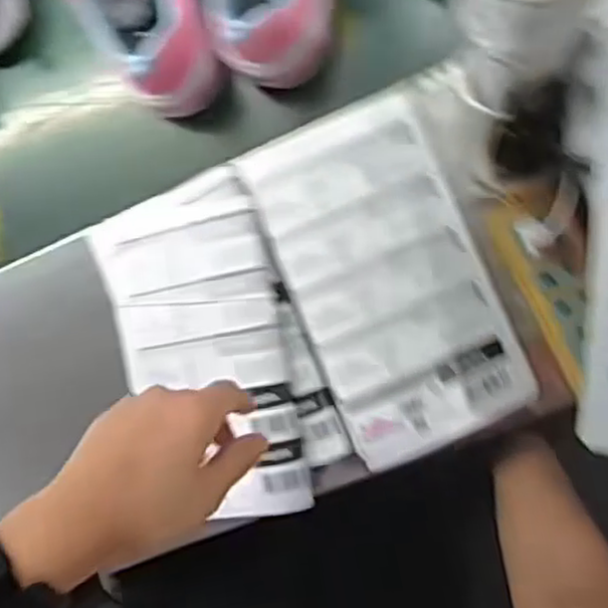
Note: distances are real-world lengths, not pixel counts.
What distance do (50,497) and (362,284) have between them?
0.26 metres

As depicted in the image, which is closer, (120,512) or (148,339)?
(120,512)

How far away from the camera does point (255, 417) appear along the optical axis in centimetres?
54.6

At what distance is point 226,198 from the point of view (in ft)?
1.76

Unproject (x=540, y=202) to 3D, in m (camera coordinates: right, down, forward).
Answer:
(0.154, -0.066, 0.458)

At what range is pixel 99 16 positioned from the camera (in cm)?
52.7

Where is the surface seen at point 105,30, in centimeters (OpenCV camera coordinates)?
(-14.9, -20.5, 53.3)

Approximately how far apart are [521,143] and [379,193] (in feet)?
0.40

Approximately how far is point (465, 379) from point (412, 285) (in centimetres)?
7.8

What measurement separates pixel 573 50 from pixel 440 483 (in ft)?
1.21

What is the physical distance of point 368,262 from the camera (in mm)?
525

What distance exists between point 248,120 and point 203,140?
0.05m

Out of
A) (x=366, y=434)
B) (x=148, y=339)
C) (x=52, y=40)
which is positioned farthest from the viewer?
(x=52, y=40)

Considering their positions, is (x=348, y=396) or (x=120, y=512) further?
(x=348, y=396)

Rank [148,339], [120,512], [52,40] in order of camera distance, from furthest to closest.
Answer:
1. [52,40]
2. [148,339]
3. [120,512]

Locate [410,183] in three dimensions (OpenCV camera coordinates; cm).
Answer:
(8.0, -9.1, 53.3)

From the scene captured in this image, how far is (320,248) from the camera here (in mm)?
525

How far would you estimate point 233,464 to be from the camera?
40.9 centimetres

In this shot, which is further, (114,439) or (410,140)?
(410,140)

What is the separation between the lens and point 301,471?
21.55 inches

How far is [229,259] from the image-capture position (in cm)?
53.8

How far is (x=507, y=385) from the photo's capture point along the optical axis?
52.5 cm

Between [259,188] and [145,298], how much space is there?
128mm
